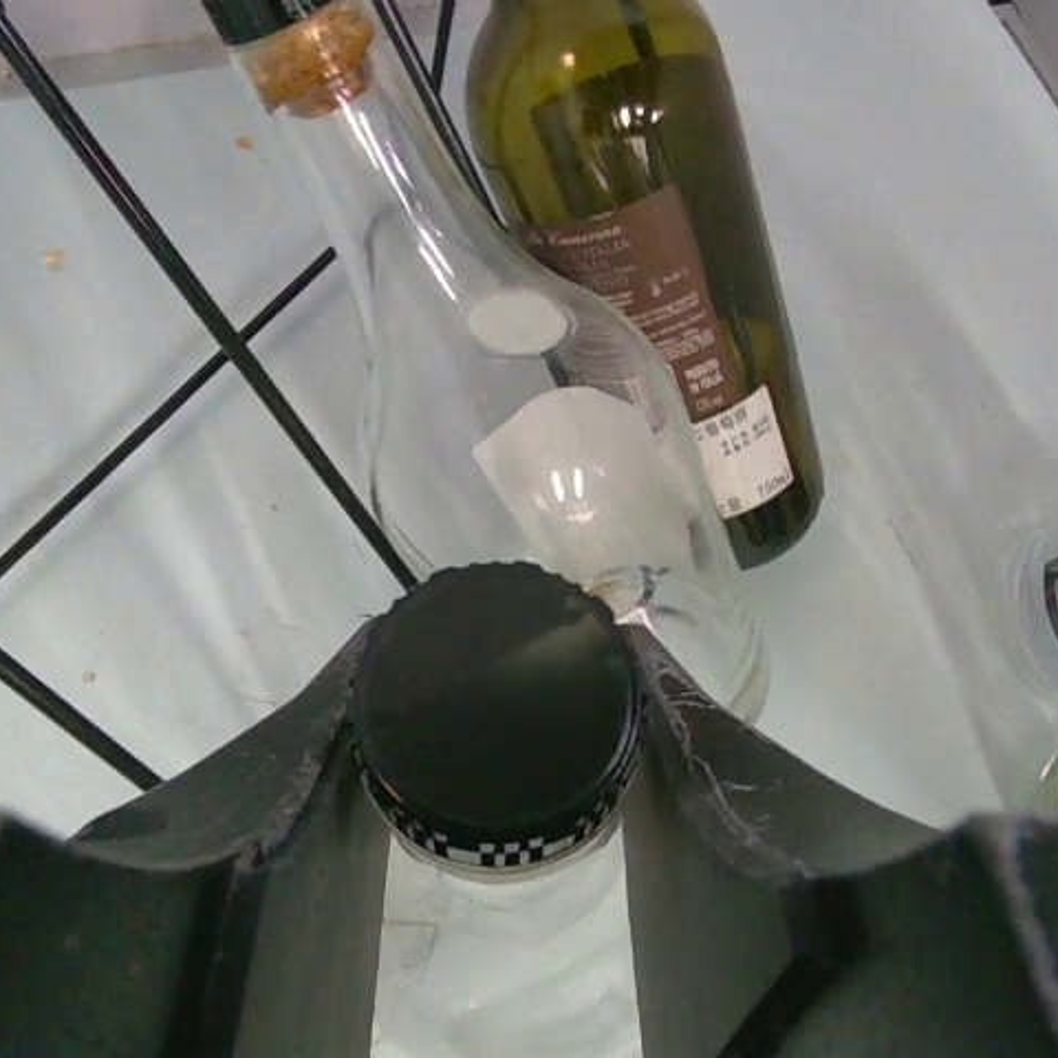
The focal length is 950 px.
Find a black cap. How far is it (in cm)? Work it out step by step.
Location: (492, 715)
Endpoints: (495, 565), (495, 869)
Apparent size = 869 - 565 = 304 px
True size ≈ 4.0 cm
Distance from the camera = focal length * true size / apparent size = 950 * 4.0 / 304 = 12.5 cm
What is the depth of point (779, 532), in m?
0.348
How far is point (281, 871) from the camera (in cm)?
6.4
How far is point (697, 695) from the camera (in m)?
0.110
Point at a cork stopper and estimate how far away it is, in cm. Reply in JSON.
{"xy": [305, 65], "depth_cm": 18.3}
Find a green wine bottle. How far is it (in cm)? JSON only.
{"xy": [602, 109], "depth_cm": 25.0}
